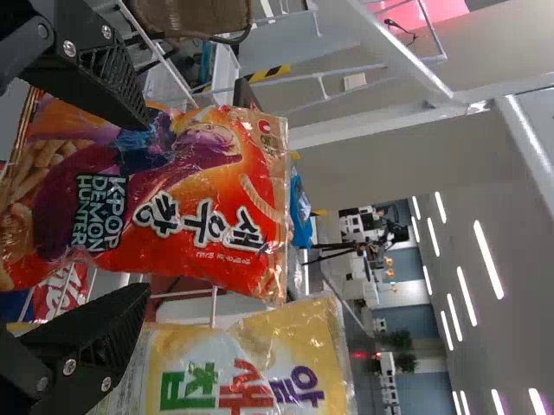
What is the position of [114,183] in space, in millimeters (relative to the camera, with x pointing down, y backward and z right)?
(-14, -214, -105)

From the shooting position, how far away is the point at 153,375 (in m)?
0.175

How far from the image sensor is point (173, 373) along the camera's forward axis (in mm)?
175

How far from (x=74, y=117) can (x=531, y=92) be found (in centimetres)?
34.1

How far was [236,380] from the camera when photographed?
174mm

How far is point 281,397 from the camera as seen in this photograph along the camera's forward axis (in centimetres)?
17.5

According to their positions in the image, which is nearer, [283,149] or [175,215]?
[175,215]

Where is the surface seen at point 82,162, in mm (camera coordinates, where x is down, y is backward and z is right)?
(-28, -215, -126)

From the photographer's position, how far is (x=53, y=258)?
20.8 centimetres

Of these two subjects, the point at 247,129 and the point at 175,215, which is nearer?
the point at 175,215

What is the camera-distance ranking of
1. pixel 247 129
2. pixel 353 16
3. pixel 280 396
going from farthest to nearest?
pixel 247 129 > pixel 353 16 > pixel 280 396

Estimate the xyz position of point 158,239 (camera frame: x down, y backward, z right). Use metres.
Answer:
(0.023, -0.222, -0.079)

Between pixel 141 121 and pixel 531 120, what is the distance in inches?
10.74

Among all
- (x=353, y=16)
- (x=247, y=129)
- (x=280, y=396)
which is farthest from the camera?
(x=247, y=129)

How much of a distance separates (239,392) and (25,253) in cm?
15.3

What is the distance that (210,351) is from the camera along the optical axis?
18.4 cm

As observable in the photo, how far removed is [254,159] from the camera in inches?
10.34

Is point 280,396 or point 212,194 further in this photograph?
point 212,194

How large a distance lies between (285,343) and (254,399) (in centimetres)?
3.7

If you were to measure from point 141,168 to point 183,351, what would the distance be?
0.116 m

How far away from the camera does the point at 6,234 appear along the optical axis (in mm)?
204

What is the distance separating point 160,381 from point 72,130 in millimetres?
169

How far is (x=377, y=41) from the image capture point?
23.6 centimetres
